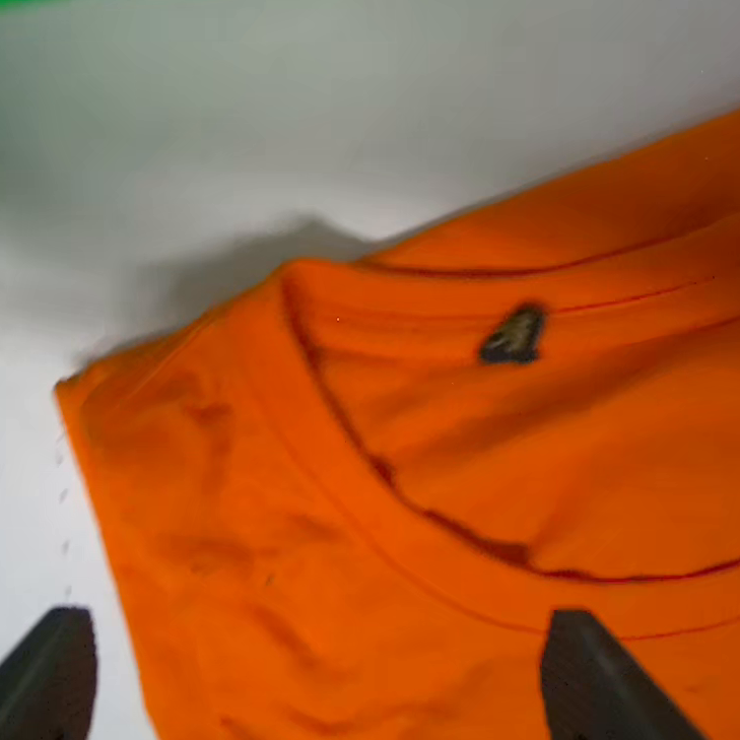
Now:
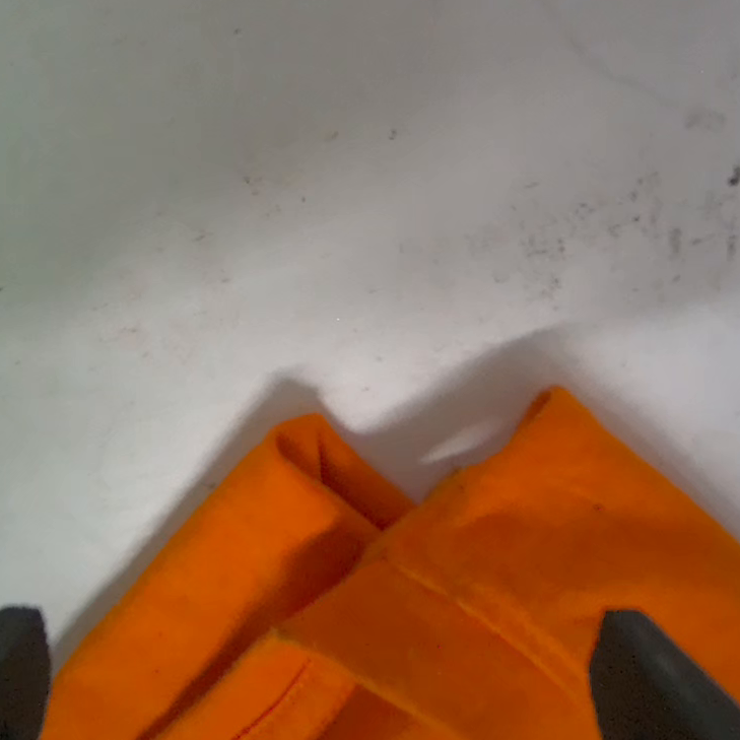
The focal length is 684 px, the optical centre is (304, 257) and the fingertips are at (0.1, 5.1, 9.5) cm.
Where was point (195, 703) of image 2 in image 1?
[651, 247]
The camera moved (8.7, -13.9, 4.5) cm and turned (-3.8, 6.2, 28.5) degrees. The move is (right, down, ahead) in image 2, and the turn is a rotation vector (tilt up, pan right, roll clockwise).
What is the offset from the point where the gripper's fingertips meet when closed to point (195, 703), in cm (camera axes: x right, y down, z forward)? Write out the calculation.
In image 1: (651, 247)
Lens distortion: small
With the camera's turn undone = (651, 247) rotated by (3.8, -6.2, -28.5) degrees = (513, 63)
Disparity in y = 63 - 703 = -640 px
Pixels from centre = 63 - 257 = -194 px
Depth = (focal length * move down - pixels from centre * move ahead) / disparity = (684 * (-13.9) - (-194) * 4.5) / (-640) = (-9507.6 - (-873)) / (-640) = -8634.6 / (-640) = 13.5 cm
Right of the camera: about -2.2 cm
Down from the camera: about 8.2 cm
From the fingertips = (right, down, depth) - fingertips = (-2.2, 8.2, 13.5) - (0.1, 5.1, 9.5) = (-2.3, 3.1, 4.0) cm
Would closing now pinch that exact spot? no
